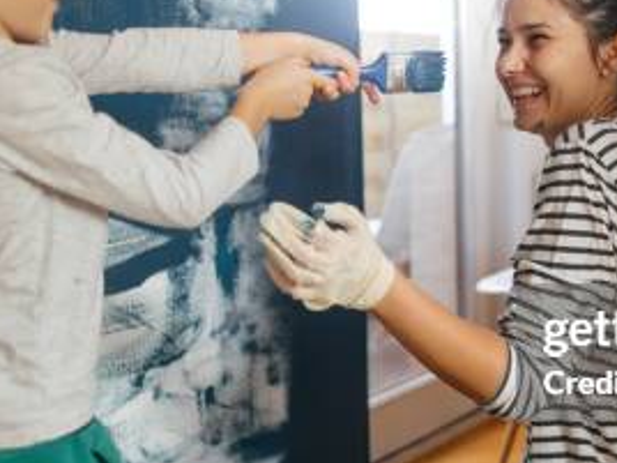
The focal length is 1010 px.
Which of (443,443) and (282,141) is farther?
(443,443)

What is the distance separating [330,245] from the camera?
3.08ft

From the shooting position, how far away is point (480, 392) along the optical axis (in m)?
0.98

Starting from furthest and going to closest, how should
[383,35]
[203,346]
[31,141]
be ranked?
[383,35]
[203,346]
[31,141]

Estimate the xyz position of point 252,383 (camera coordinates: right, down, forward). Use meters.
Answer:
(-0.10, 0.27, 1.83)

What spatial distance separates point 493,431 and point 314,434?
953 millimetres

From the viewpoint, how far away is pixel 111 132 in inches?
35.9

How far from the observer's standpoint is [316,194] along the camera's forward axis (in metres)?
1.93

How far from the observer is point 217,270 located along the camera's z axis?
1.73 m

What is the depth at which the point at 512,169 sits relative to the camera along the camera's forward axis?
282cm

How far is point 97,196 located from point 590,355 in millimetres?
517

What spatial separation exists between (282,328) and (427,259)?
2.75 feet

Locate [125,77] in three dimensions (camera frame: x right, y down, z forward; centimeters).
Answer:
(-20, -17, 113)

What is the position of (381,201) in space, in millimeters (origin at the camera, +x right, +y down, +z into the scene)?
(182, -75, 2500)

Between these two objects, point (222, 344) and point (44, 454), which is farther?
point (222, 344)

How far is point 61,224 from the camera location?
0.96 m

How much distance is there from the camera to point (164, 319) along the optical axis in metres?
1.65

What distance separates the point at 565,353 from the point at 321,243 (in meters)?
0.28

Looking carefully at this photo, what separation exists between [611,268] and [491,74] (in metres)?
1.80

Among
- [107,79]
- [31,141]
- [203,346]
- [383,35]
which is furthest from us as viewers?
[383,35]

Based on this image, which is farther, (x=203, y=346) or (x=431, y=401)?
(x=431, y=401)

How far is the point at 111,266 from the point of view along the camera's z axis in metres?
1.55

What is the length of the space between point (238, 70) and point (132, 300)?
1.83 ft
